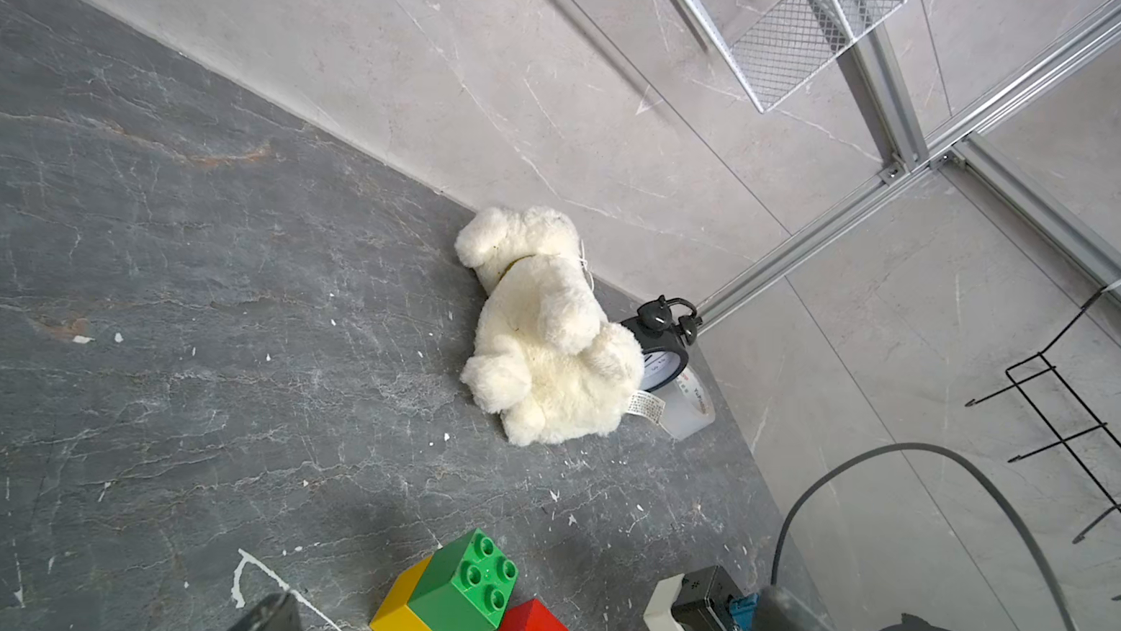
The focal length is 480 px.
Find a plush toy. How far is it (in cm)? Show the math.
Pixel: (553, 372)
Opposite edges: (545, 208), (554, 442)
Size in the image = √((554 − 545)² + (442 − 208)²) = 234 px
True size ≈ 21.2 cm
Distance = focal length × true size / size in the image = 480 × 21.2 / 234 = 43.5 cm
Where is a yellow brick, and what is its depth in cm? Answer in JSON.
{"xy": [399, 627], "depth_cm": 25.3}
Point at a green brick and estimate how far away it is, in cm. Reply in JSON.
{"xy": [466, 581], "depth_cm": 22.3}
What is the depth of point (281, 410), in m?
0.293
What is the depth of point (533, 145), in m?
0.585
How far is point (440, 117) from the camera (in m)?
0.529
